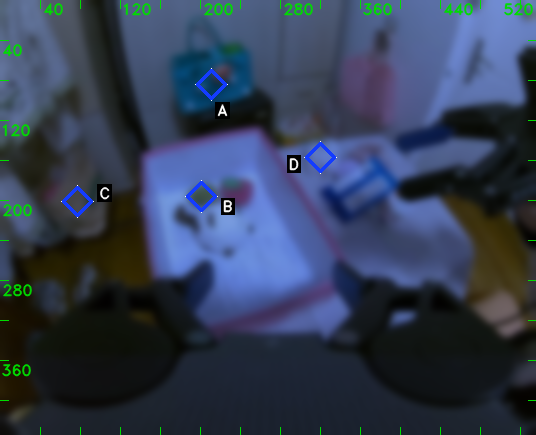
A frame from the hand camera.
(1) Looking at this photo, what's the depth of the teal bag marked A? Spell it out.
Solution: eighty-one centimetres
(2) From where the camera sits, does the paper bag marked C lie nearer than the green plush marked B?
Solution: no
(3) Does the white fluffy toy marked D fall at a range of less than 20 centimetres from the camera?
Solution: no
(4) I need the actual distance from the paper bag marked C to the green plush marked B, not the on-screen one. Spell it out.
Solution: seventy-seven centimetres
